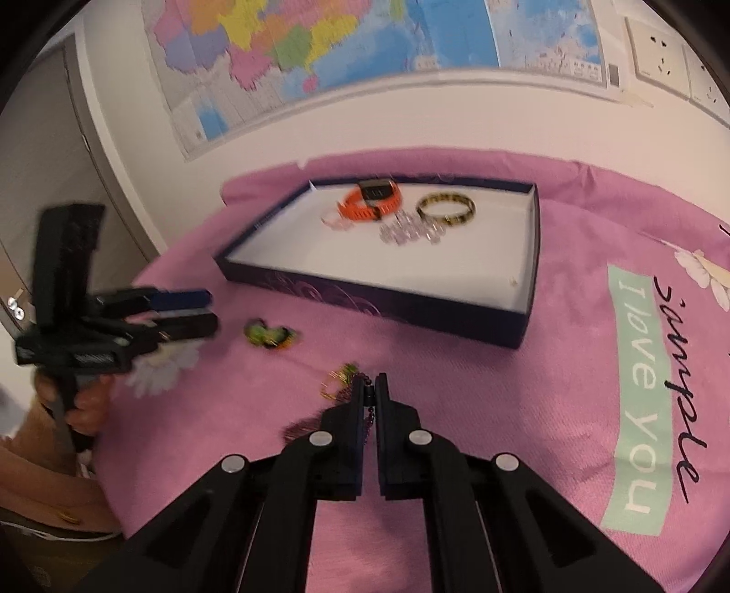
Q1. Estimate the camera's range to the navy tray at (378,307).
A1. about 0.185 m

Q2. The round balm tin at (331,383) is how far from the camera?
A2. not in view

Q3. how far away is the spot at (244,414) from the camera in this shot
A3. about 0.164 m

Q4. nearer the camera? the spot at (589,316) or the spot at (323,238)
A4. the spot at (589,316)

